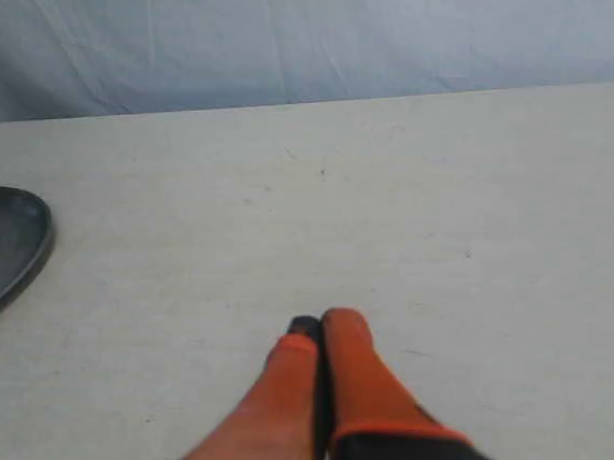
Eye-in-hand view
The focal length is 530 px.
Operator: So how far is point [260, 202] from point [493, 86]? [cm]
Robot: They're about 37.5 cm apart.
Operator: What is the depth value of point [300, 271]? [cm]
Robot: It's about 41.5 cm away.
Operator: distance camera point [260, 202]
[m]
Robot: Estimated at 0.502 m.
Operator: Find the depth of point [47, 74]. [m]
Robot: Approximately 0.768 m.
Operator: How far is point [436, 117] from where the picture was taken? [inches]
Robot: Somewhere near 23.6 in.
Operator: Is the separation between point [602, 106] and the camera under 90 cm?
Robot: Yes.
